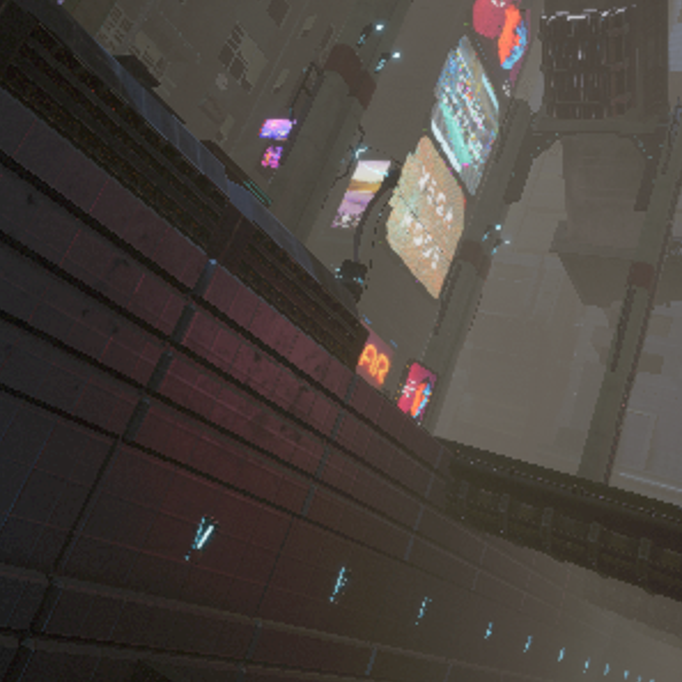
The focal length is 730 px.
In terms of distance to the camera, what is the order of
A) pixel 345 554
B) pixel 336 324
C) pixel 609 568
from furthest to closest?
pixel 609 568, pixel 345 554, pixel 336 324

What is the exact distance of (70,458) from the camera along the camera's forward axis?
12.3 metres

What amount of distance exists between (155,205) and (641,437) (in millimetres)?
42648

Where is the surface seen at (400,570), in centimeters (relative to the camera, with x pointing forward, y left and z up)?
(2283, -179, -669)

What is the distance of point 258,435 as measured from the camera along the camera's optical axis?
51.9 ft

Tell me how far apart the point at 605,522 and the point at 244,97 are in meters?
20.2

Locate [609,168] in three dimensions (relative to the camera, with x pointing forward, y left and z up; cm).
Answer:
(3498, -1308, 850)

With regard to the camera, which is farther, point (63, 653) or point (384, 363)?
point (384, 363)

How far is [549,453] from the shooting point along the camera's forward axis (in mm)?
49340

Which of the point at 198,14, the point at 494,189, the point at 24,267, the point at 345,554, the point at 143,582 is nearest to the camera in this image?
the point at 24,267

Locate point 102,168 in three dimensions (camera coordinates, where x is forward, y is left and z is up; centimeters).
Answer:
(1149, 381, 279)

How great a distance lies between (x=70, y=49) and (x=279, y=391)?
26.5 ft

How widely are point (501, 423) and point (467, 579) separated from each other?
122ft

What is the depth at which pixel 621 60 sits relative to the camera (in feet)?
97.0

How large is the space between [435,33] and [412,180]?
9.13 meters

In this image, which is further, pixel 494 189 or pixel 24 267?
pixel 494 189

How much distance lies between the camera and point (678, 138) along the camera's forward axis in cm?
3048

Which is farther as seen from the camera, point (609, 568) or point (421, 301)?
point (421, 301)

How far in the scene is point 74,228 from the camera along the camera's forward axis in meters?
11.2

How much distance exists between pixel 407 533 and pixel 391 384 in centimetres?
1880

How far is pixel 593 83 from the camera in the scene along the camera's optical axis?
30.3 meters

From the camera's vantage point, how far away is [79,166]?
11.0m

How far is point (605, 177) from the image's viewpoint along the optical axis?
35398 mm
